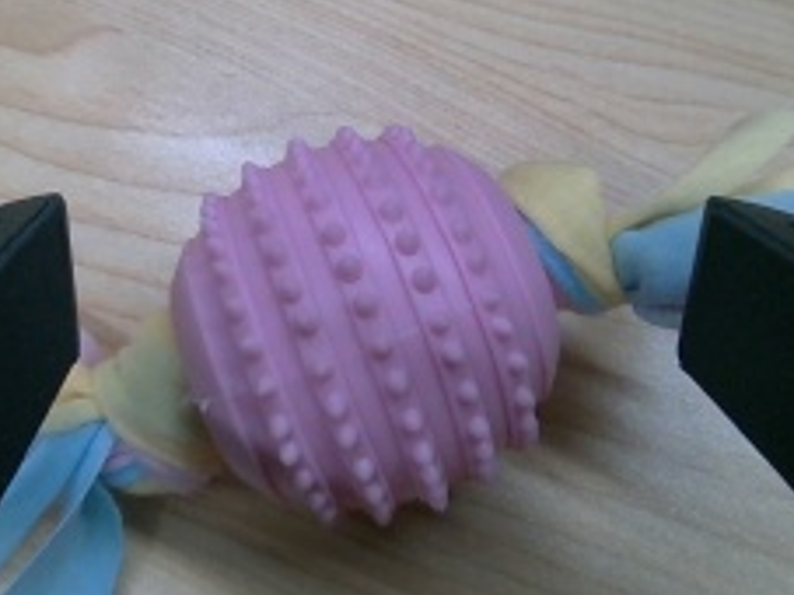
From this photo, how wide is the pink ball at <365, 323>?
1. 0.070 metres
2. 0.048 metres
2
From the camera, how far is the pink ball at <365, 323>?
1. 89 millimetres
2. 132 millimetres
1
